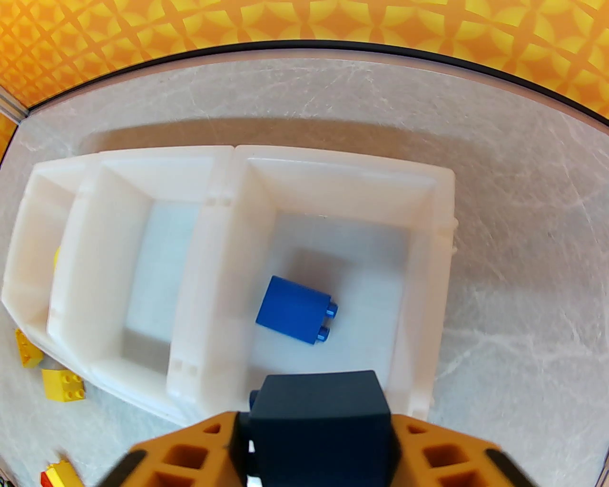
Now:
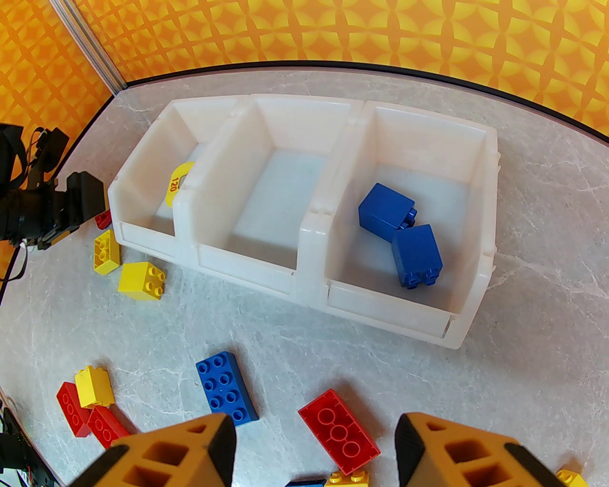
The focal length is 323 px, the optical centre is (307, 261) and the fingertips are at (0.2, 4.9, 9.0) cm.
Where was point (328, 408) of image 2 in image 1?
out of view
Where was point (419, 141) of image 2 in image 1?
[329, 190]
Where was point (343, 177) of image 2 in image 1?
[204, 310]
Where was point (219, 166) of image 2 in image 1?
[78, 274]
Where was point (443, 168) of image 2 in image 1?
[372, 214]
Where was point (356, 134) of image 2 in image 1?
[219, 226]
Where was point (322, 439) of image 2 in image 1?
out of view
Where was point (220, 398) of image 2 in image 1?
out of view
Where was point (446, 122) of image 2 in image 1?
[363, 171]
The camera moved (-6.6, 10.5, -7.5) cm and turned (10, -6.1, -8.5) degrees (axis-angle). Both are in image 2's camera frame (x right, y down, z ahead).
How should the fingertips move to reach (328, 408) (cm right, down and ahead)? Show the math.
In image 1: out of view, so can't triangulate
Estimated depth ≈ 21.8 cm
Right of the camera ≈ 1.6 cm
Down from the camera ≈ 10.9 cm
From the fingertips = (right, down, depth) − fingertips = (1.6, 10.9, 21.8) − (0.2, 4.9, 9.0) = (1.4, 6.0, 12.8) cm
Would the fingertips close on that exact spot? no
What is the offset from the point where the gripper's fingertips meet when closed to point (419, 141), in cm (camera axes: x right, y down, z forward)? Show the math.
In image 1: (329, 190)
Lens distortion: too large to triangulate
Estimated depth ≈ 26.3 cm
Right of the camera ≈ 10.2 cm
Down from the camera ≈ -10.9 cm
From the fingertips = (right, down, depth) − fingertips = (10.2, -10.9, 26.3) − (0.2, 4.9, 9.0) = (10.0, -15.8, 17.3) cm
Would the fingertips close on that exact spot? no
